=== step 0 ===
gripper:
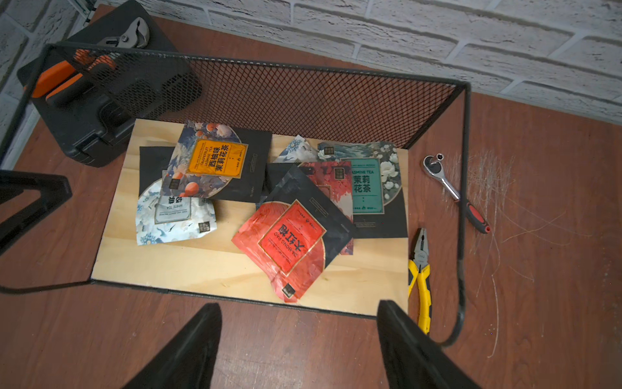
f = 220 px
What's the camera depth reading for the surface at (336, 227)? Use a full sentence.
The surface at (336, 227) lies at roughly 20.3 centimeters from the camera.
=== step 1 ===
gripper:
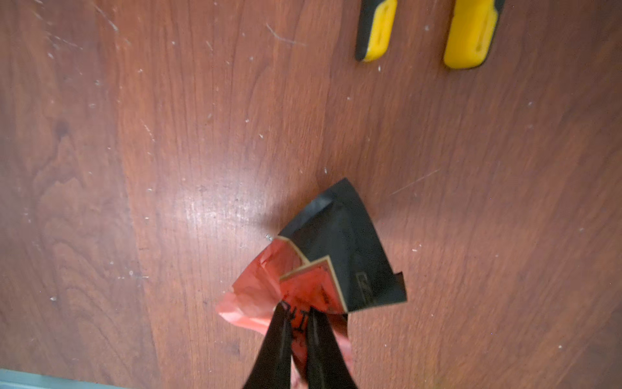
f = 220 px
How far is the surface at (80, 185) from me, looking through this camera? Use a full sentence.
The surface at (80, 185) appears at a camera distance of 12.8 centimeters.
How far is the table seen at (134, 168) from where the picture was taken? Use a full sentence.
The scene depth at the table seen at (134, 168) is 12.2 centimeters.
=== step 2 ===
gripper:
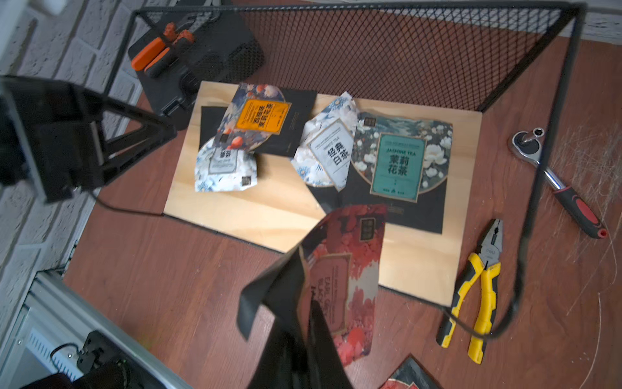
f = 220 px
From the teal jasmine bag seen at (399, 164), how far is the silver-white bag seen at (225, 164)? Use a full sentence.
The actual distance between the teal jasmine bag seen at (399, 164) and the silver-white bag seen at (225, 164) is close to 16.4 centimeters.
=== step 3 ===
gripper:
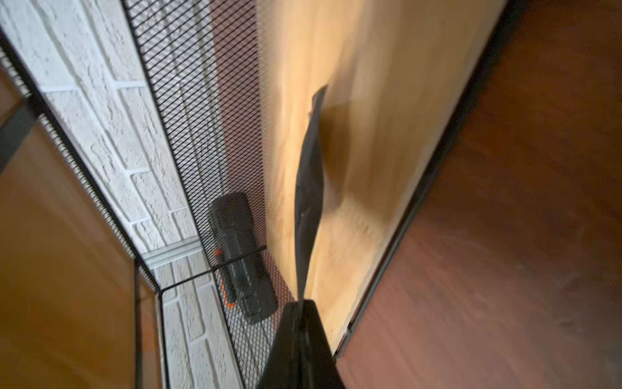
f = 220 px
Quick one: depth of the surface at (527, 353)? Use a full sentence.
The distance from the camera to the surface at (527, 353) is 7.6 centimeters.
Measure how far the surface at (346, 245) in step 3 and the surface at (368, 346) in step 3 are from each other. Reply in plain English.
Straight-line distance, the surface at (346, 245) in step 3 to the surface at (368, 346) in step 3: 8.3 centimeters.
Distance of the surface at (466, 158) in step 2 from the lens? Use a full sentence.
The surface at (466, 158) in step 2 is at a depth of 18.0 centimeters.
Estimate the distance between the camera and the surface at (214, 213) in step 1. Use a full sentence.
The image puts the surface at (214, 213) in step 1 at a depth of 12.8 centimeters.
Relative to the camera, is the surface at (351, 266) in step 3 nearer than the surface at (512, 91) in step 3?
no
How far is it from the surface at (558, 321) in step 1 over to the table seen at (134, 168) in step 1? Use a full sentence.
The 3D distance between the surface at (558, 321) in step 1 and the table seen at (134, 168) in step 1 comes to 27.6 centimeters.
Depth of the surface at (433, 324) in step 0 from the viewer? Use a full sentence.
From where the picture was taken, the surface at (433, 324) in step 0 is about 34.6 centimeters away.
